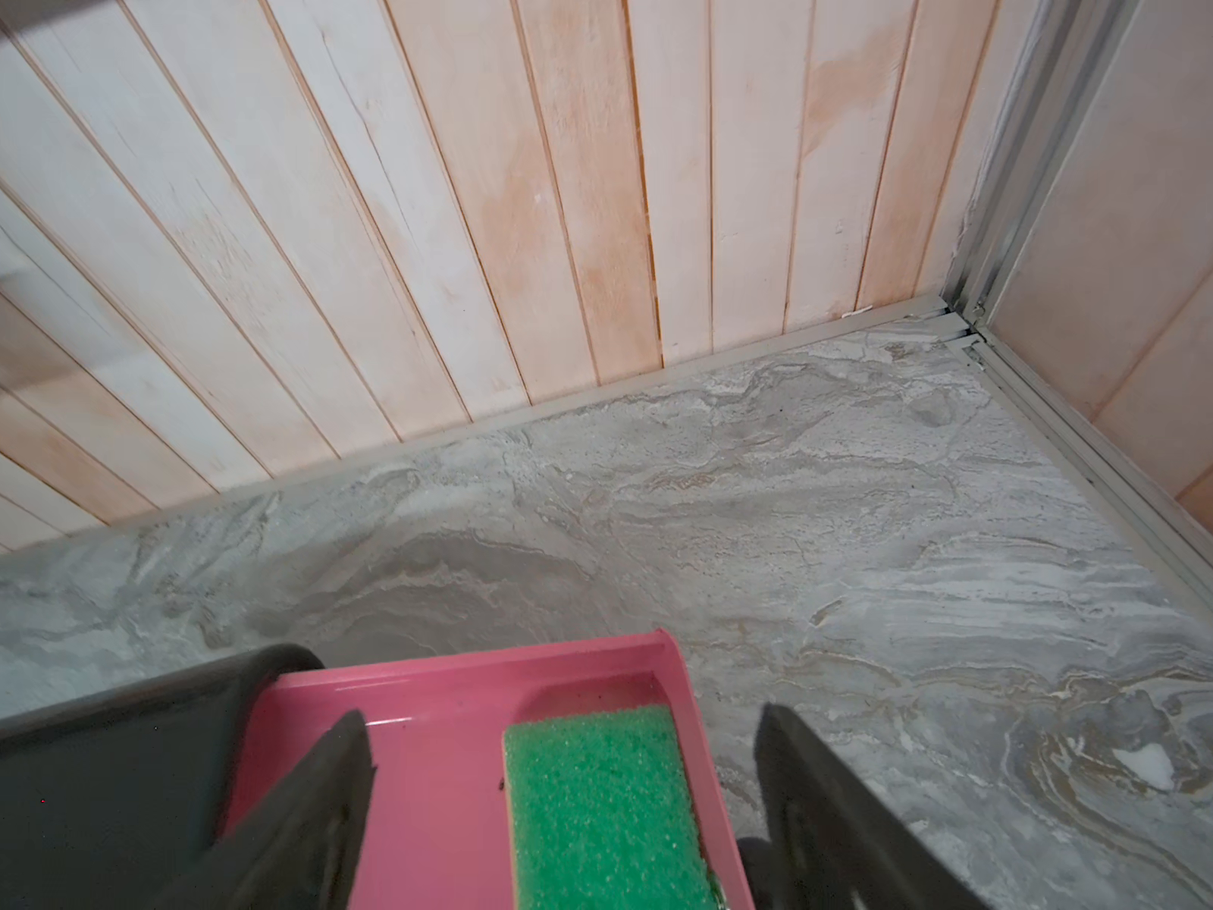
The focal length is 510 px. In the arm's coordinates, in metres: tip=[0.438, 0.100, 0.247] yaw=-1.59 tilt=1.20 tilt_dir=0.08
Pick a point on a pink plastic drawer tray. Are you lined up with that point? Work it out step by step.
Pink plastic drawer tray: at (440, 709)
Spot straight below the gripper: (655, 830)
Gap right in the image: about -0.086 m
Gap up in the image: about 0.040 m
Image right, in the arm's axes = (cos(yaw), sin(yaw)) = (cos(-1.59), sin(-1.59)) = (-0.019, -1.000)
Image up, in the arm's axes = (-sin(yaw), cos(yaw)) = (1.000, -0.019)
Move = gap right * image right + gap up * image up = -0.086 * (-0.019, -1.000) + 0.040 * (1.000, -0.019) = (0.042, 0.085) m
Goal = tip + move = (0.438, 0.100) + (0.042, 0.085) = (0.480, 0.185) m
Distance to move = sqrt(0.042^2 + 0.085^2) = 0.095 m
Lined up (within 0.02 m)? 0.095 >= 0.02, so no
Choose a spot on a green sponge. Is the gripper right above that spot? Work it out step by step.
Green sponge: at (607, 842)
Spot straight below the gripper: (655, 830)
Gap right in the image: about -0.017 m
Gap up in the image: about -0.003 m
Image right, in the arm's axes = (cos(yaw), sin(yaw)) = (cos(-1.59), sin(-1.59)) = (-0.019, -1.000)
Image up, in the arm's axes = (-sin(yaw), cos(yaw)) = (1.000, -0.019)
Move = gap right * image right + gap up * image up = -0.017 * (-0.019, -1.000) + (-0.003) * (1.000, -0.019) = (-0.003, 0.017) m
Goal = tip + move = (0.438, 0.100) + (-0.003, 0.017) = (0.435, 0.117) m
Distance to move = sqrt((-0.003)^2 + 0.017^2) = 0.017 m
Lined up (within 0.02 m)? 0.017 < 0.02, so yes
